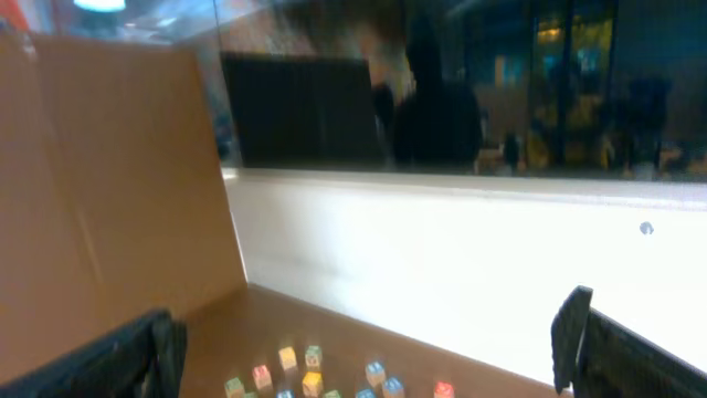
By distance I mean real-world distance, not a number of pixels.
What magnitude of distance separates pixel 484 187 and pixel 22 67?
1.030 meters

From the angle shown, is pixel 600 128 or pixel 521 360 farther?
pixel 600 128

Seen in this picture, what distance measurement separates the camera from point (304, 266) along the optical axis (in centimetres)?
103.8

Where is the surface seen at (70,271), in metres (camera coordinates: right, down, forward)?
(-0.672, 0.175, 0.851)

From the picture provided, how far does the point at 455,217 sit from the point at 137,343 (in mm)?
690

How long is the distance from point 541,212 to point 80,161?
103.3 cm

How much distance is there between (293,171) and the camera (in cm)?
99.2

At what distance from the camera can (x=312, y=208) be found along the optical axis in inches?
37.73

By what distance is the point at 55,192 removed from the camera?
833 millimetres

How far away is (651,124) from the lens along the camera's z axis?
2.377 feet

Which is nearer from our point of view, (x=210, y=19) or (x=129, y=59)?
(x=129, y=59)

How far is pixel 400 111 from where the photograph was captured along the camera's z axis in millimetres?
1026

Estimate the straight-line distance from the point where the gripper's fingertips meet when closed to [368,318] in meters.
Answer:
0.884

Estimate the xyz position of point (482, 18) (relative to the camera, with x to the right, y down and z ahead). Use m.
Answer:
(0.326, -0.446, 0.881)

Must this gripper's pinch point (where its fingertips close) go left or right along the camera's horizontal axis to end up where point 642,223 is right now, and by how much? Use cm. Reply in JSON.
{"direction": "right", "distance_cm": 44.0}

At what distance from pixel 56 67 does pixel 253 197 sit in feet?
1.858

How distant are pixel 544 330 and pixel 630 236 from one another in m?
0.231

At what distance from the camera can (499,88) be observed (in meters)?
0.874

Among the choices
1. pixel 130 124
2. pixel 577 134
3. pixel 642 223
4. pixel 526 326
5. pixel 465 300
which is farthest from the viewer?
pixel 130 124

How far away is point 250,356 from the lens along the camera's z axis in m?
0.849

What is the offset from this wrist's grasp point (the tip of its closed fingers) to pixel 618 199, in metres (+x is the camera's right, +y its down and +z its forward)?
(0.413, -0.033, 0.453)

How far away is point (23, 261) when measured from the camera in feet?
2.589

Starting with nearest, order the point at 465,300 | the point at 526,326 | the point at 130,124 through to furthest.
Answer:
the point at 526,326 → the point at 465,300 → the point at 130,124

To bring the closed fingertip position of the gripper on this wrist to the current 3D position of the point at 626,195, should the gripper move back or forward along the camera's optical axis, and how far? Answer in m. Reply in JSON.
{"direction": "forward", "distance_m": 0.448}

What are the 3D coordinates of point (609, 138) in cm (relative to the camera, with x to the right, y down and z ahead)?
(56.2, -13.0, 77.1)

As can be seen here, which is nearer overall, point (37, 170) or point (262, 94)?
point (37, 170)

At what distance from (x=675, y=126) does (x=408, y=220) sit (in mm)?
558
